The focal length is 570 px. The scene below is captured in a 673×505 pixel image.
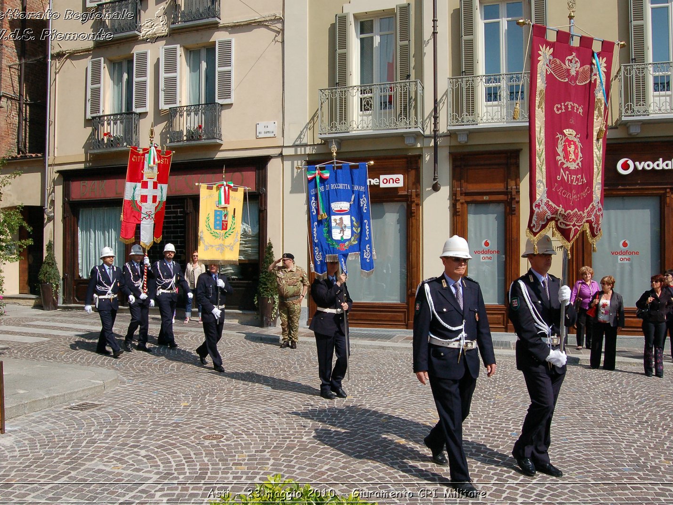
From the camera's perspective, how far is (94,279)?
1098 centimetres

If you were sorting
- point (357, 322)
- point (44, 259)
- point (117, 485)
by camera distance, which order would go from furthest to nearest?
1. point (44, 259)
2. point (357, 322)
3. point (117, 485)

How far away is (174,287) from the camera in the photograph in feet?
38.7

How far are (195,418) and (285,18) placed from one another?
12.7 meters

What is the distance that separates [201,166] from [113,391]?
32.7ft

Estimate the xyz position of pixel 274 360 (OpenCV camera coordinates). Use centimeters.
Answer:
(-114, 200, 1057)

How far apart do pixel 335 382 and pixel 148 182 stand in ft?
23.1

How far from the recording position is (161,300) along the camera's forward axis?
1162 centimetres

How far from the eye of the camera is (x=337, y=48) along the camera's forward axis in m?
15.6

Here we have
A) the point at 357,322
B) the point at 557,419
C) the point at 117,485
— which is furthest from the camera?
the point at 357,322

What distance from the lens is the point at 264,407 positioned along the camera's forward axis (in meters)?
7.14

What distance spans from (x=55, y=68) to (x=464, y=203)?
47.0 ft

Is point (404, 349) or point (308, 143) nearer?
point (404, 349)

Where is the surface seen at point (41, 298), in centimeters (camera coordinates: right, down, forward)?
(-946, 147, 1859)

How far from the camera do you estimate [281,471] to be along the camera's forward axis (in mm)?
4912

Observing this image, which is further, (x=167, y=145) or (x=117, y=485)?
(x=167, y=145)

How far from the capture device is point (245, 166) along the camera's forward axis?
1643cm

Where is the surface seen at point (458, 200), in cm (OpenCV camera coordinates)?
(310, -132, 1446)

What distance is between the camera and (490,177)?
47.0 feet

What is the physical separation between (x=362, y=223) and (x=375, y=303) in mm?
6301

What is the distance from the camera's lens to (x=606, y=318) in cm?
973

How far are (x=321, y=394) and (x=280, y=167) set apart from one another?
9454mm
